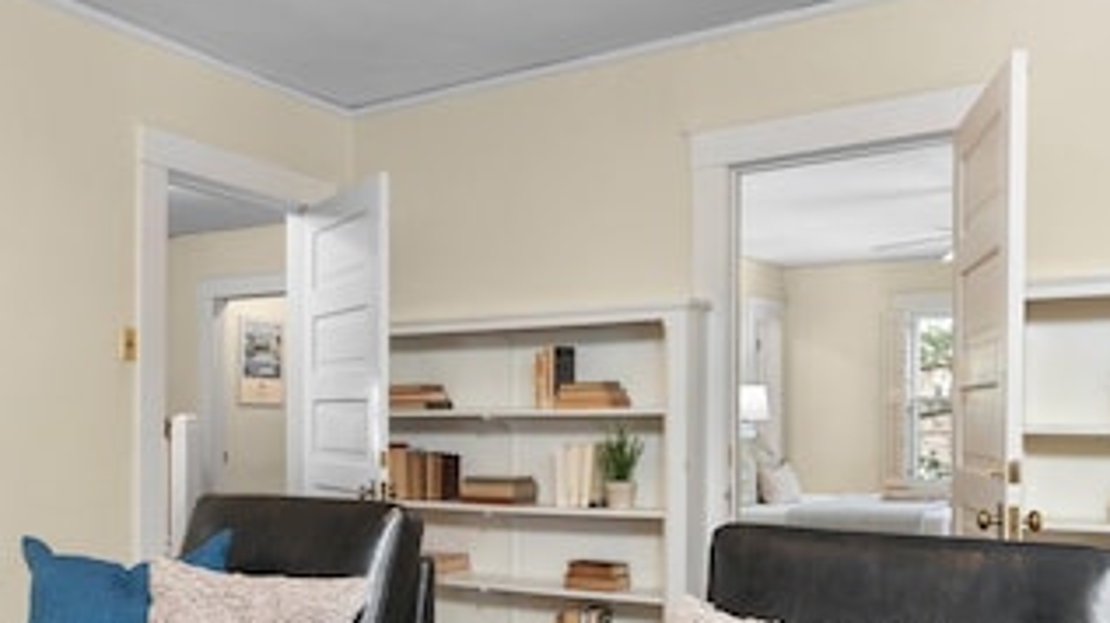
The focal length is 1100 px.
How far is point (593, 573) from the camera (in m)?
4.30
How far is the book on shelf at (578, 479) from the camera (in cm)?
436.3
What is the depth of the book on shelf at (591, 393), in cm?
430.5
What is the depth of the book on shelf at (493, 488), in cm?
451.6
